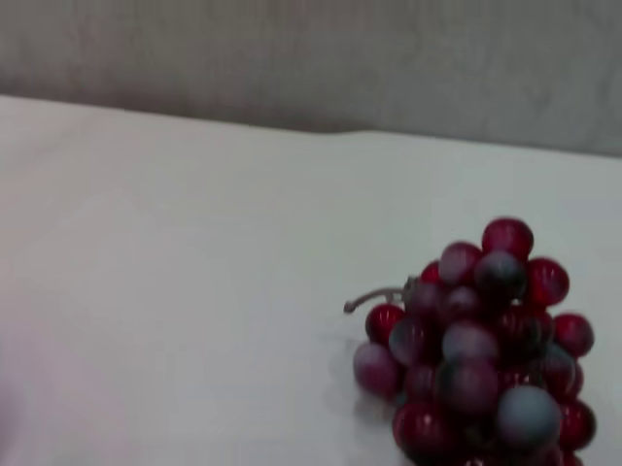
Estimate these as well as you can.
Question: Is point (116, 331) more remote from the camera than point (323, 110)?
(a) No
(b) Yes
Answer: (a) No

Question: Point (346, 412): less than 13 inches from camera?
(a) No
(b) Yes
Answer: (b) Yes

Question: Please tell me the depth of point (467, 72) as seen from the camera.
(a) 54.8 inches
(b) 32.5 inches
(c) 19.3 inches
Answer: (c) 19.3 inches

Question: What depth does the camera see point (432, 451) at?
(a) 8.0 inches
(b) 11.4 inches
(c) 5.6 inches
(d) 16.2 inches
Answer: (a) 8.0 inches

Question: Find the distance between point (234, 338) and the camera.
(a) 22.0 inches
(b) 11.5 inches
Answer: (b) 11.5 inches

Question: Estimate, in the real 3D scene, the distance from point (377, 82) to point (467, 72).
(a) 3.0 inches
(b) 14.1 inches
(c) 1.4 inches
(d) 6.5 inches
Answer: (a) 3.0 inches

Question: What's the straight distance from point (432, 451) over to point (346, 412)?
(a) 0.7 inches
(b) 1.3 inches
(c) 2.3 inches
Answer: (c) 2.3 inches

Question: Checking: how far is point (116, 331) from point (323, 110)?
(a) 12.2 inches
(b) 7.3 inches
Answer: (a) 12.2 inches

